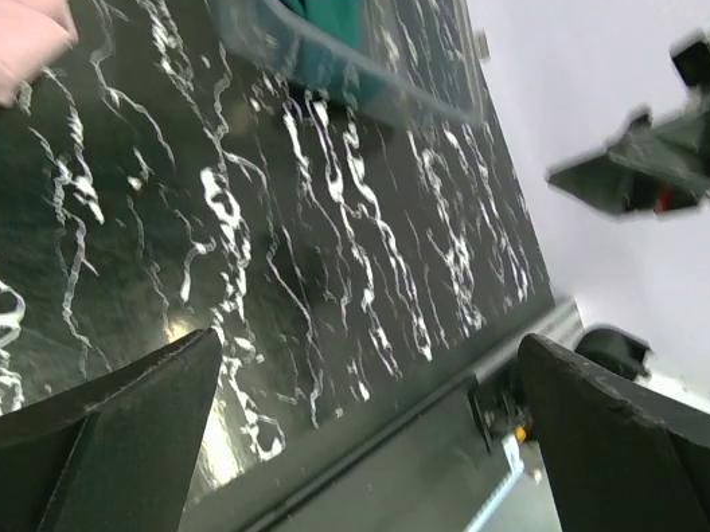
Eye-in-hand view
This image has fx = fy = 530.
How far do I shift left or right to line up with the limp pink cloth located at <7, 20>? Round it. 0.18 metres to the left.
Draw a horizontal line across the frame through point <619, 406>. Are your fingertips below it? No.
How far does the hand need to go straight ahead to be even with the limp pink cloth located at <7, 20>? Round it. 0.17 metres.
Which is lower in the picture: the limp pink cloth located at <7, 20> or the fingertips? The fingertips.
